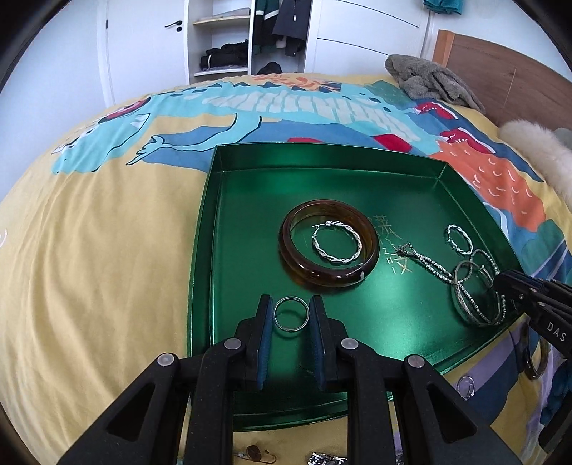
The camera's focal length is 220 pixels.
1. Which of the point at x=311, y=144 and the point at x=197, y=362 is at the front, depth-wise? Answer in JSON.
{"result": "point at x=197, y=362"}
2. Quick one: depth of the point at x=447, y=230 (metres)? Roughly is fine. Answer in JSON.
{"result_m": 0.19}
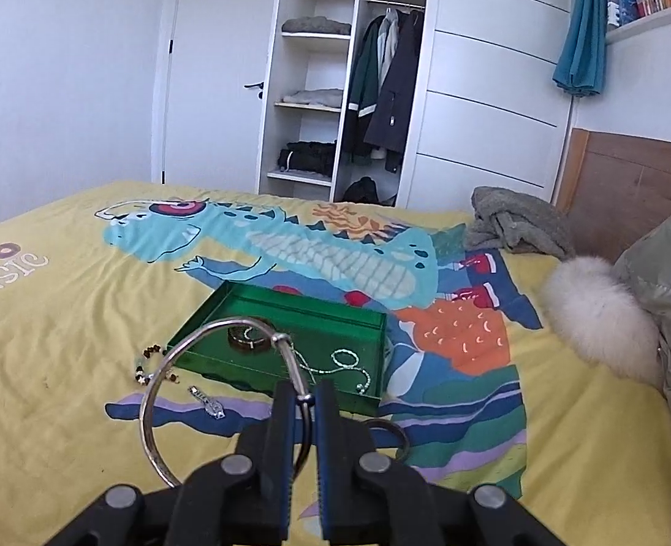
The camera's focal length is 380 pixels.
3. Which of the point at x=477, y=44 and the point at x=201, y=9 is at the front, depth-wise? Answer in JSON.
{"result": "point at x=477, y=44"}
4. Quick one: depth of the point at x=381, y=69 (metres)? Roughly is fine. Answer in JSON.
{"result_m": 1.63}
